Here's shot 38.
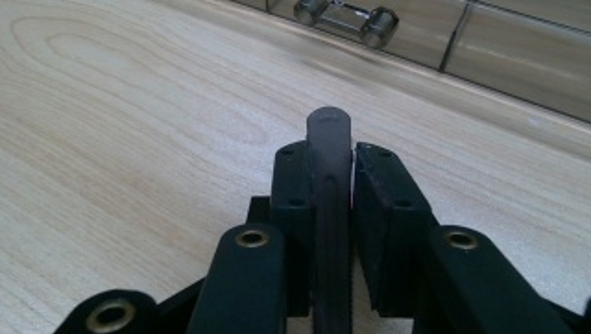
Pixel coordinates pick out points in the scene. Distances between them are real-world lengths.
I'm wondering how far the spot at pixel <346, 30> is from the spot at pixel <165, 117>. They're about 6.8 cm apart.
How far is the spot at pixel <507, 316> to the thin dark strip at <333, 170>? Roughly 4.9 cm.
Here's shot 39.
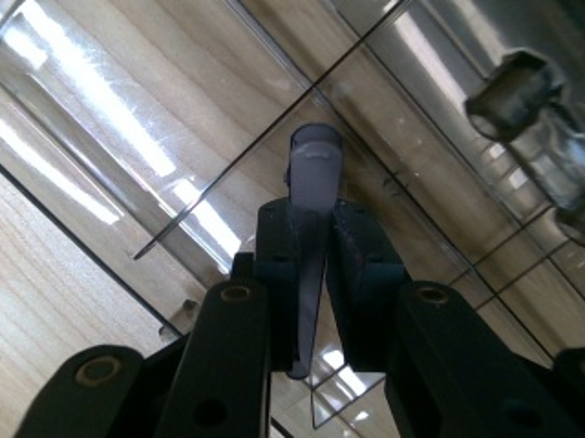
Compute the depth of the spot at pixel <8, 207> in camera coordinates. About 11.9 cm.
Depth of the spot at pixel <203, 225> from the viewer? The camera is 12.2 cm from the spot at pixel <203, 225>.
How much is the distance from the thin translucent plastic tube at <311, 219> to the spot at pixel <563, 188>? Somewhere around 4.8 cm.
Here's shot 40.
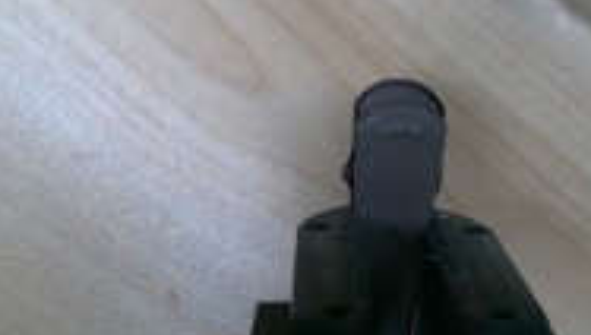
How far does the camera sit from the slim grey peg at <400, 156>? It's about 8.6 cm away.
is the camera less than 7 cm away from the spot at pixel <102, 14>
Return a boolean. false
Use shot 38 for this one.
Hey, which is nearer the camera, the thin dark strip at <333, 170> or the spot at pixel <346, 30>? The thin dark strip at <333, 170>.
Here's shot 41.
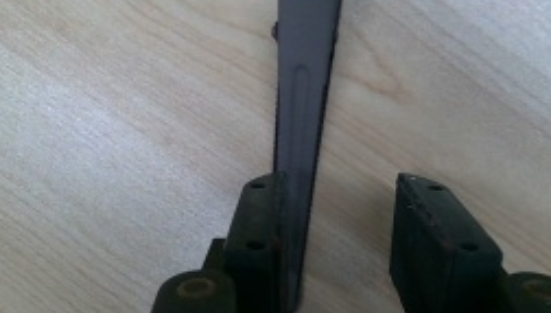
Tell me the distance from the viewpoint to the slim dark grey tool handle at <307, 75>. It's about 10.4 cm away.
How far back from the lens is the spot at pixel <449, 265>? About 6.9 cm.
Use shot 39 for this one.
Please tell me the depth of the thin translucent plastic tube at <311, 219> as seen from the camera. Roughly 9.1 cm from the viewpoint.
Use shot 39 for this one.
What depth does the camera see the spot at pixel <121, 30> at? I'd say 10.9 cm.
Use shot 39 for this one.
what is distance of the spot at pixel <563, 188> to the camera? The spot at pixel <563, 188> sits about 6.7 cm away.
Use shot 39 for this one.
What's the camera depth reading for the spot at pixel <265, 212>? Looks like 9.2 cm.
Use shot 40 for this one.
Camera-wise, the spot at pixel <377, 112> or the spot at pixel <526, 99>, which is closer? The spot at pixel <377, 112> is nearer.
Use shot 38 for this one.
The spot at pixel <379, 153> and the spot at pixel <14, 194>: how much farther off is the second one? The spot at pixel <14, 194> is 3.1 cm farther back.
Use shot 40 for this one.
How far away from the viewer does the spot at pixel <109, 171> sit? About 12.1 cm.
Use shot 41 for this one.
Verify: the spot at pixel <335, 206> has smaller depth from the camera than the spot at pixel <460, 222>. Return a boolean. false
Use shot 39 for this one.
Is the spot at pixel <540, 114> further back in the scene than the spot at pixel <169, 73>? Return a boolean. false
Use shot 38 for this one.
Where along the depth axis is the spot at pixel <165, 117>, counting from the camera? That's 13.6 cm.
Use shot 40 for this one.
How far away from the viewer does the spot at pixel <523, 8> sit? About 11.1 cm.
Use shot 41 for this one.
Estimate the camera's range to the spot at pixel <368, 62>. About 11.0 cm.
